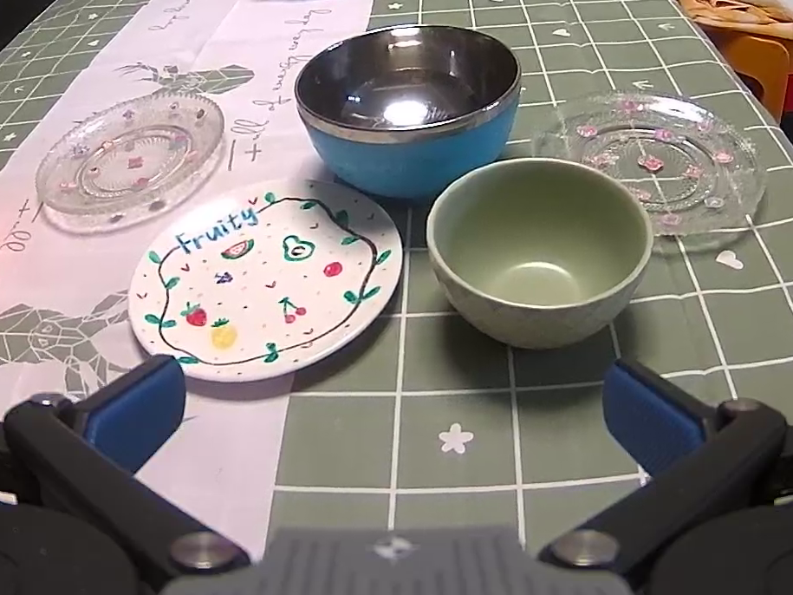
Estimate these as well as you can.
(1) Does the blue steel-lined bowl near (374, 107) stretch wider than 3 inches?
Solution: yes
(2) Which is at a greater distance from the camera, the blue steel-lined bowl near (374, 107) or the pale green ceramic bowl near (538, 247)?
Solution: the blue steel-lined bowl
